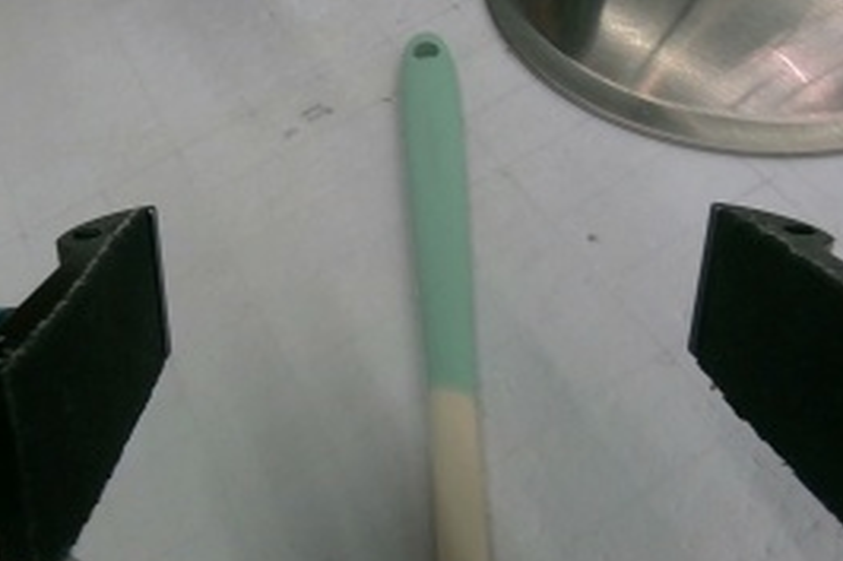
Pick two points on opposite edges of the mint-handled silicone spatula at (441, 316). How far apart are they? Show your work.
Actual span ≈ 1.2 cm
Opposite edges: (419, 318), (473, 314)
Span in pixels = √((473 - 419)² + (318 - 314)²) = 54 px
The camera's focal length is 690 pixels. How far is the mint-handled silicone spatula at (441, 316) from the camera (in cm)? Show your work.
Depth = focal length × actual span / span in pixels = 690 × 1.2 / 54 = 15.3 cm
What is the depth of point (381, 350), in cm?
15.6
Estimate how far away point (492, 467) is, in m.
0.139
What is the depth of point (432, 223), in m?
0.166
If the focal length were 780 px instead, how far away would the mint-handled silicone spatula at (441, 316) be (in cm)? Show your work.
Depth = focal length × actual span / span in pixels = 780 × 1.2 / 54 = 17.3 cm
